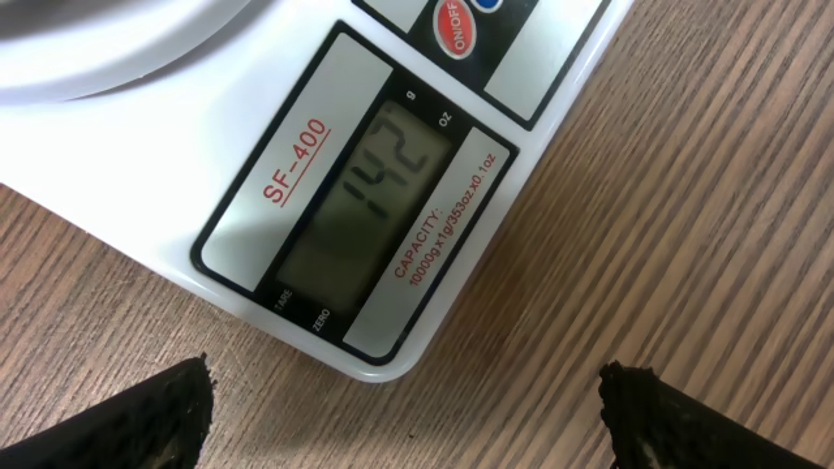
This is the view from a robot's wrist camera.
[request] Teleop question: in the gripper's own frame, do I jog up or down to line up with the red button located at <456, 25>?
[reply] up
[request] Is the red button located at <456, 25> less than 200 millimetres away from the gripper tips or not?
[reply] yes
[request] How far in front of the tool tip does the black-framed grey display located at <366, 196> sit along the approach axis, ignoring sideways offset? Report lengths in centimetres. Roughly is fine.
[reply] 3
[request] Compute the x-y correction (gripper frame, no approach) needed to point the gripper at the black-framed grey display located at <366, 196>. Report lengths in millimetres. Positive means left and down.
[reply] +12, -35
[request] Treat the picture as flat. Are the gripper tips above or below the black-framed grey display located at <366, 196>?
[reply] below
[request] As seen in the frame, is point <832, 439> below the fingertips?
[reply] yes
